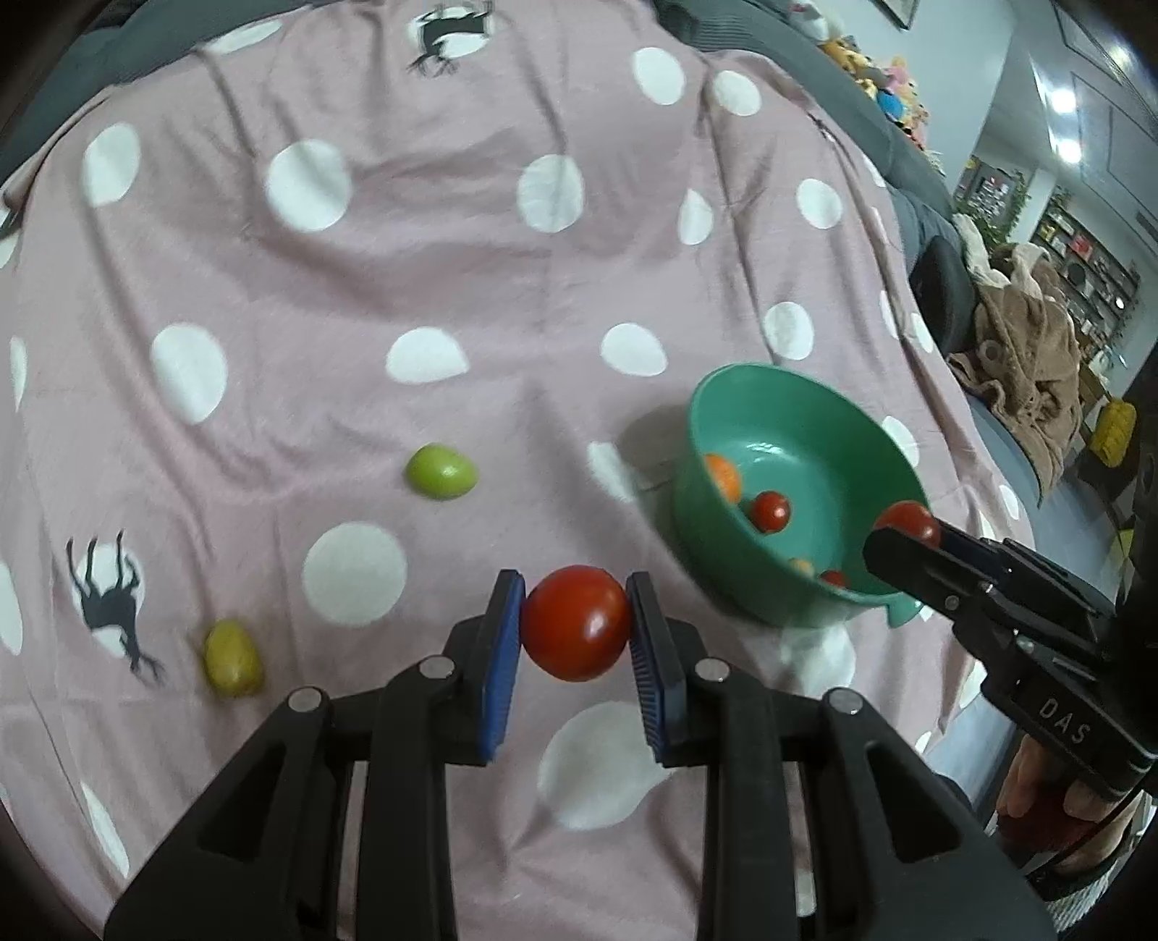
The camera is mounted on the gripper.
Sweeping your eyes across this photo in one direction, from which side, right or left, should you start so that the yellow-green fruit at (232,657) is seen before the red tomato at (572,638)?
Left
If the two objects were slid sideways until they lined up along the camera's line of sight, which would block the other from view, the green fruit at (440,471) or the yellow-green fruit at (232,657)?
The yellow-green fruit
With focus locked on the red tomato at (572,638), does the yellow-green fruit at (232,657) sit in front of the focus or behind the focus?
Behind the focus
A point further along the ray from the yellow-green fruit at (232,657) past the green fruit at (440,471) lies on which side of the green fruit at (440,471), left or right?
Right
